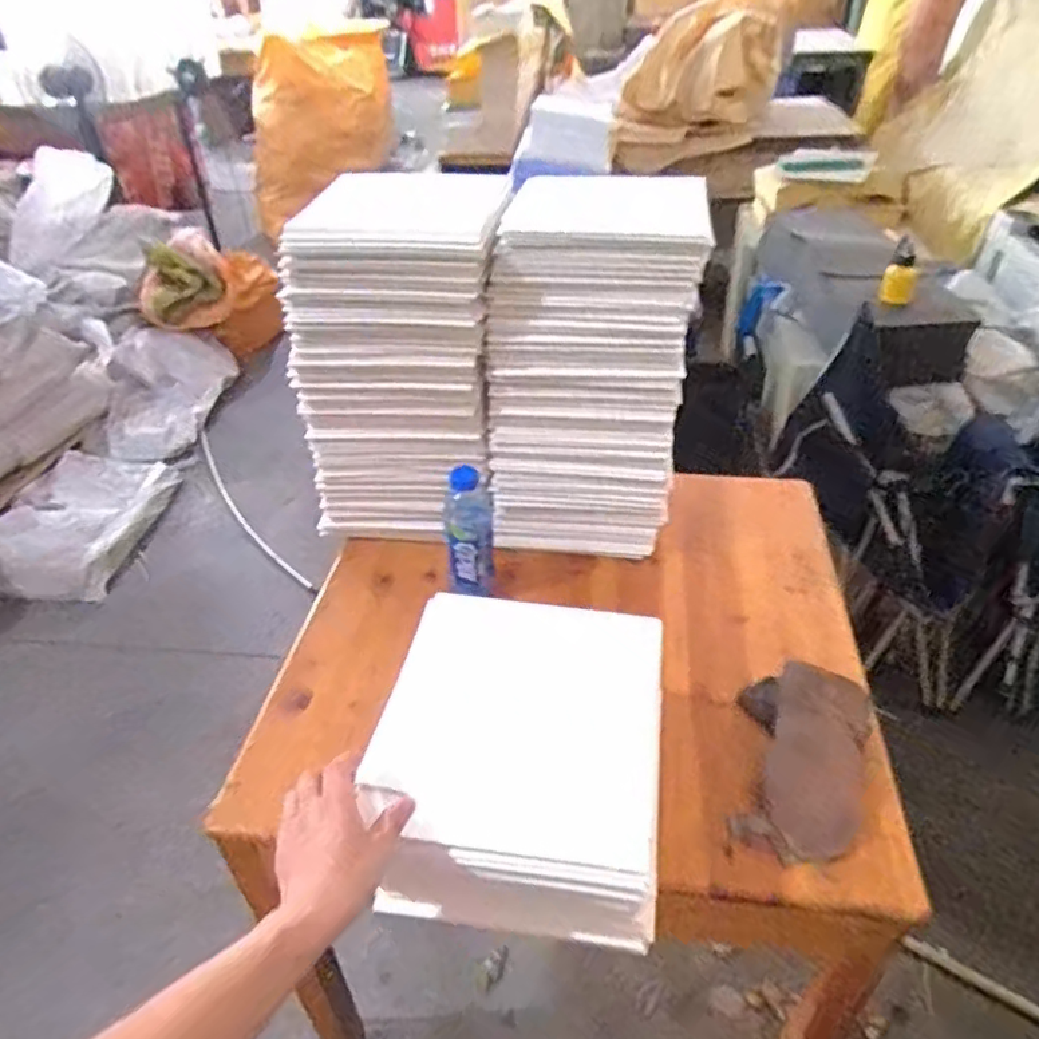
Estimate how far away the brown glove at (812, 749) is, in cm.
86.9
